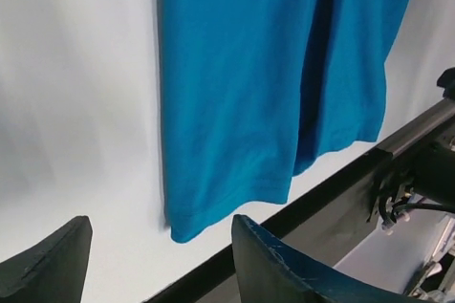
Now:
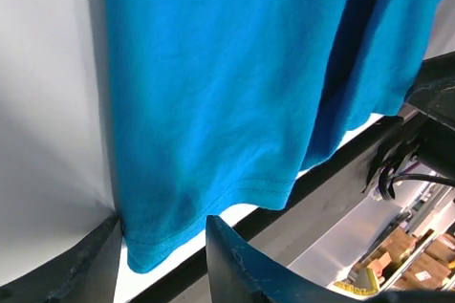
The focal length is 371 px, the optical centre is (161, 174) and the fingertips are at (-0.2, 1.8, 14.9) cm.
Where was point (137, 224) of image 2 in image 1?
[179, 199]
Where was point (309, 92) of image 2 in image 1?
[291, 109]
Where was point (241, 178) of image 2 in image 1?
[250, 177]
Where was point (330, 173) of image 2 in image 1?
[331, 197]
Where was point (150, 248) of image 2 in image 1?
[188, 219]
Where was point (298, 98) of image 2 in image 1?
[284, 114]
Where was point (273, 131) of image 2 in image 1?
[270, 140]
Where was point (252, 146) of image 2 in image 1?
[256, 151]
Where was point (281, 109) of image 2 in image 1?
[273, 124]
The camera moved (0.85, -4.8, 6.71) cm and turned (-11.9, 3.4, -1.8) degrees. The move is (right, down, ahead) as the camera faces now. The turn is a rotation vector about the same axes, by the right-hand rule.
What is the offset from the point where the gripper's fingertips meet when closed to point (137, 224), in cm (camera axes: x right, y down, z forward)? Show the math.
Same point in image 1: (179, 199)
Lens distortion: small
Without the rotation = (179, 199) rotated by (11.9, -3.4, 1.8) degrees = (157, 122)
Parallax in y = 122 - 224 = -102 px
Pixels from centre = 122 - 174 = -52 px
Depth = (focal length * move down - pixels from centre * move ahead) / parallax = (371 * (-4.8) - (-52) * 6.71) / (-102) = (-1780.8 - (-348.92)) / (-102) = -1431.88 / (-102) = 14.0 cm
Right of the camera = (x - centre x) * depth / focal length = (137 - 161) * 14.0 / 371 = -0.9 cm
Down from the camera = (y - centre y) * depth / focal length = (224 - 174) * 14.0 / 371 = 1.9 cm
Offset = (right, down, depth) - fingertips = (-0.9, 1.9, 14.0) - (-0.2, 1.8, 14.9) = (-0.7, 0.1, -0.9) cm
Between the fingers? yes
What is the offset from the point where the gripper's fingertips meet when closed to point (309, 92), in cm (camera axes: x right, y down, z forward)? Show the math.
Same point in image 1: (291, 109)
Lens distortion: small
Without the rotation = (291, 109) rotated by (11.9, -3.4, 1.8) degrees = (277, 32)
Parallax in y = 32 - 92 = -60 px
Pixels from centre = 32 - 174 = -142 px
Depth = (focal length * move down - pixels from centre * move ahead) / parallax = (371 * (-4.8) - (-142) * 6.71) / (-60) = (-1780.8 - (-952.82)) / (-60) = -827.98 / (-60) = 13.8 cm
Right of the camera = (x - centre x) * depth / focal length = (309 - 161) * 13.8 / 371 = 5.5 cm
Down from the camera = (y - centre y) * depth / focal length = (92 - 174) * 13.8 / 371 = -3.1 cm
Offset = (right, down, depth) - fingertips = (5.5, -3.1, 13.8) - (-0.2, 1.8, 14.9) = (5.7, -4.9, -1.1) cm
Between the fingers? no
